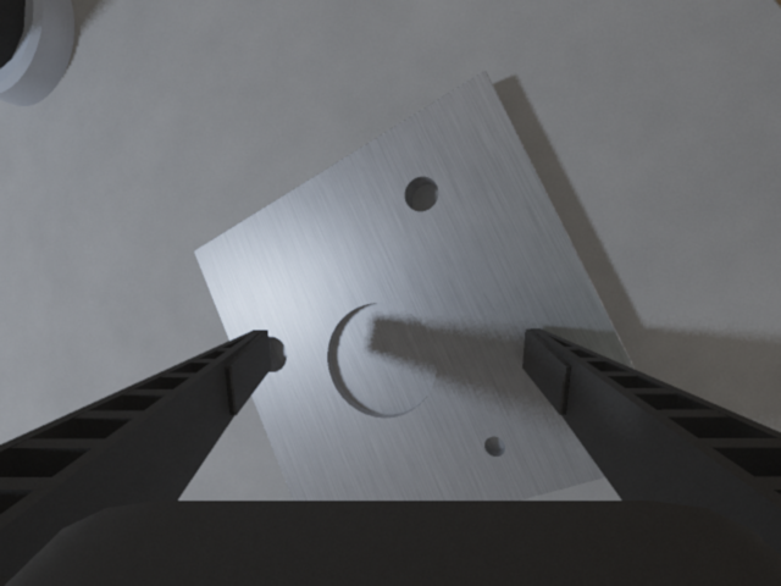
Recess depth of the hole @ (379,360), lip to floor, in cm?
0.5 cm
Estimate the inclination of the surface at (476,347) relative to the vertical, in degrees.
90°
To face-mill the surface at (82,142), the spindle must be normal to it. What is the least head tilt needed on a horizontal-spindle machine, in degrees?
90°
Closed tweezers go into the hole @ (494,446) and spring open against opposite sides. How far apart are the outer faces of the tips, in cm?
0.8 cm
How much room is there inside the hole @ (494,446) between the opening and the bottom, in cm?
0.6 cm
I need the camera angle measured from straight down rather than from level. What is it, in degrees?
17°
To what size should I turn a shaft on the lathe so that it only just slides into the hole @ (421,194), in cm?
1.5 cm
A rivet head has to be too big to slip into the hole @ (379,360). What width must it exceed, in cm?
5.2 cm
